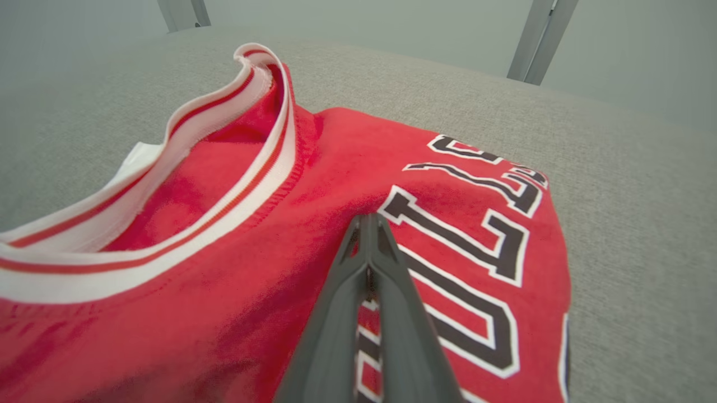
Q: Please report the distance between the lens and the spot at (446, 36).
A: 60.6 cm or so.
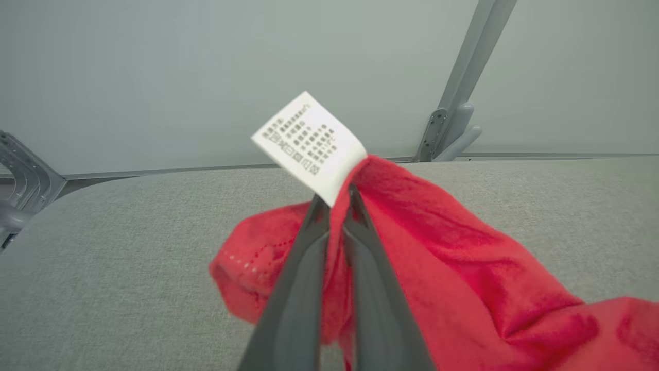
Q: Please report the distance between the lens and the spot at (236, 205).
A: 24.5 cm or so.
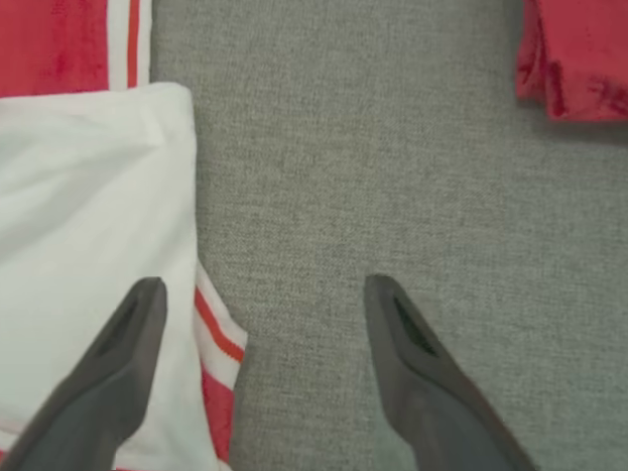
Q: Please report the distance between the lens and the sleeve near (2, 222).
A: 13.3 cm or so.
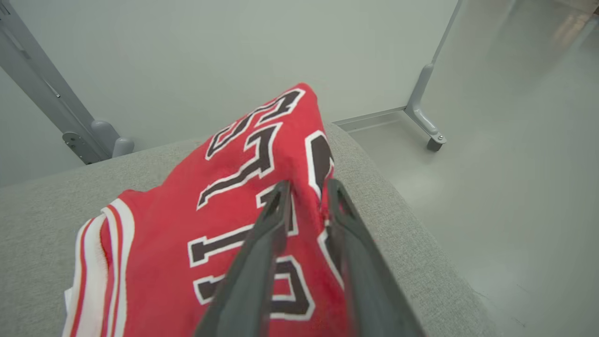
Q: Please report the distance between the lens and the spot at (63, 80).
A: 44.2 cm or so.
